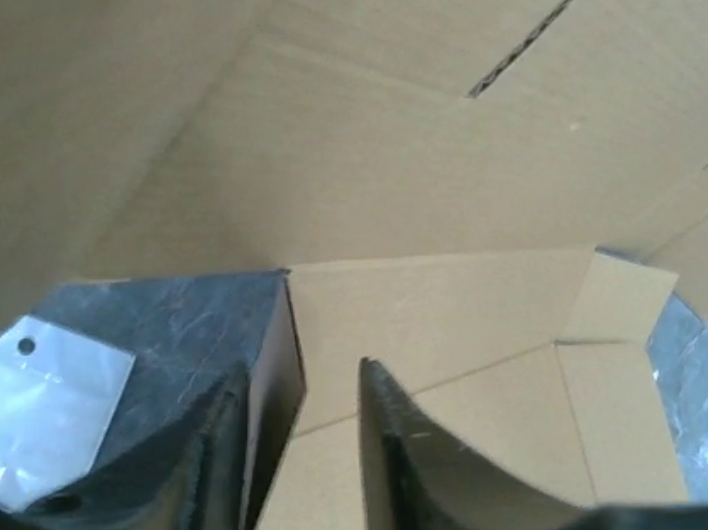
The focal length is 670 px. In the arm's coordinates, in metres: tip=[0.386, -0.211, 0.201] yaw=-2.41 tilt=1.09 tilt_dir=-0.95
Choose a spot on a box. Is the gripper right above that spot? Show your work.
Box: at (410, 93)
Going straight down, the gripper lands at: (222, 408)
Error right in the picture: about 0.017 m
Error up in the picture: about 0.055 m
Picture right, in the arm's axes = (cos(yaw), sin(yaw)) = (cos(-2.41), sin(-2.41)) = (-0.744, -0.668)
Picture up, in the arm's axes = (-sin(yaw), cos(yaw)) = (0.668, -0.744)
Move = error right * picture right + error up * picture up = 0.017 * (-0.744, -0.668) + 0.055 * (0.668, -0.744) = (0.024, -0.052) m
Target = tip + move = (0.386, -0.211) + (0.024, -0.052) = (0.410, -0.263) m
Length of the move = sqrt(0.024^2 + (-0.052)^2) = 0.057 m
Lined up (within 0.02 m)? 0.057 >= 0.02, so no
